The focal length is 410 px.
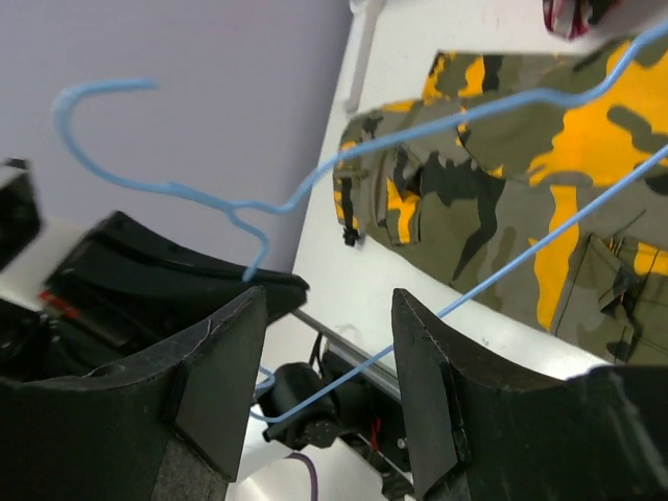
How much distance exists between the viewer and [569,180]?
35.6cm

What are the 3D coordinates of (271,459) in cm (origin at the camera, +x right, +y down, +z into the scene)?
(-7.8, 23.4, 44.9)

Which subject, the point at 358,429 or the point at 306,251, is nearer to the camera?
the point at 358,429

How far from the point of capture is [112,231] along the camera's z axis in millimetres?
226

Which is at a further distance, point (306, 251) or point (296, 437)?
point (306, 251)

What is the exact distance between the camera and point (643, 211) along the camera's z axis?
1.020 ft

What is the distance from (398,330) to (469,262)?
317 mm

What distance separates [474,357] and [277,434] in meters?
0.396

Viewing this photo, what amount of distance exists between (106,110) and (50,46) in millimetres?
90

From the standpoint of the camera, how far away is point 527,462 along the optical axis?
47 millimetres

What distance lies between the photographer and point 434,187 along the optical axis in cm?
44.5

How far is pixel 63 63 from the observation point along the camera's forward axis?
51.5cm

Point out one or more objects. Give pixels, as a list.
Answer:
- hanger (418, 129)

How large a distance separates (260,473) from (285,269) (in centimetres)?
35.8

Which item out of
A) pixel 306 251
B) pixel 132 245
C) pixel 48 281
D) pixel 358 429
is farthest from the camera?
pixel 306 251

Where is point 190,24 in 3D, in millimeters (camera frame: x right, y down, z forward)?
(-221, -325, 589)

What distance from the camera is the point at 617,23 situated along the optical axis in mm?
366

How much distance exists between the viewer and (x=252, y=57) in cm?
65.1
